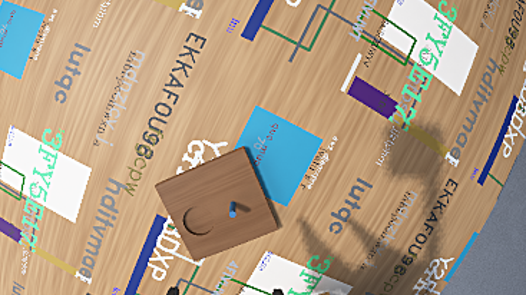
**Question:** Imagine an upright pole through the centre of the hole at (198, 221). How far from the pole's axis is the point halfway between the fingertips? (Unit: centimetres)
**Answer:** ~3.8 cm

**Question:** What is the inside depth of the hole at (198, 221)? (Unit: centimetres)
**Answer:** ~0.4 cm

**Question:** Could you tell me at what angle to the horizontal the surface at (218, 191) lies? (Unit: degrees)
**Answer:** ~0 deg

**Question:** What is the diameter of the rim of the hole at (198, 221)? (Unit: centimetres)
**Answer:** ~2.5 cm

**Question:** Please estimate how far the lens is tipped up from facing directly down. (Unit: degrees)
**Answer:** ~10 deg

